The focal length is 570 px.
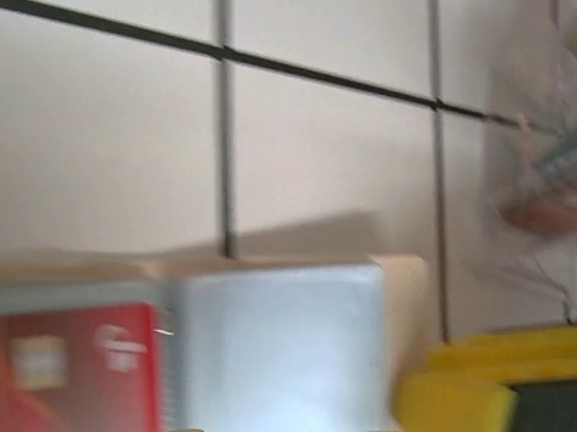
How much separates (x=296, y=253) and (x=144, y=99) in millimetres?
65

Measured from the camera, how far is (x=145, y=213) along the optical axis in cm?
14.9

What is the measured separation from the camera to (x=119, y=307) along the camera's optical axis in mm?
132

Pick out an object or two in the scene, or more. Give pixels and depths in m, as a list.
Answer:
- red credit card [23, 398]: 0.115 m

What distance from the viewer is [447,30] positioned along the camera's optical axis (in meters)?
0.24

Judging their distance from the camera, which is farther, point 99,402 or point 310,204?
point 310,204

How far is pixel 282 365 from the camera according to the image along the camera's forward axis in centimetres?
16.1

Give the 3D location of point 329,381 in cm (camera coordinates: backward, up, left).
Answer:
(-16.6, -4.9, -1.2)

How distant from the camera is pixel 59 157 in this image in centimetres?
13.6

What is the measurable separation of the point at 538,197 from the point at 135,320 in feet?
0.56

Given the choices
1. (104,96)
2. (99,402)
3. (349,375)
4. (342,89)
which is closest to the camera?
(99,402)

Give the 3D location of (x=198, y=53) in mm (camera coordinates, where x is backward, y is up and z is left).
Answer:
(-163, 46, 25)

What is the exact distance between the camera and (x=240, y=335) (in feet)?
0.51

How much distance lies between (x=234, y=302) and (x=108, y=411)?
44 millimetres

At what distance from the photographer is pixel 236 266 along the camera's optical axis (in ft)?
0.53

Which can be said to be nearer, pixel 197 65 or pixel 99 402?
pixel 99 402

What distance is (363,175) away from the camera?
0.20m

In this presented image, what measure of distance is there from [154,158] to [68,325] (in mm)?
50
